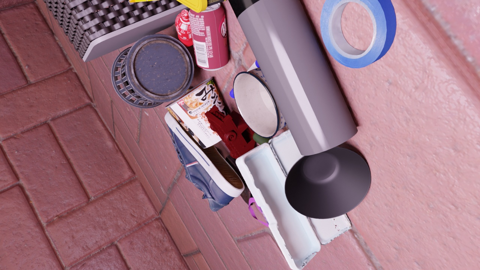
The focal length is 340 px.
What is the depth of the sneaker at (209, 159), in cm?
84.2
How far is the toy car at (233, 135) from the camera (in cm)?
71.3
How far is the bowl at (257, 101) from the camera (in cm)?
56.4
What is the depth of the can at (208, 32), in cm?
62.7
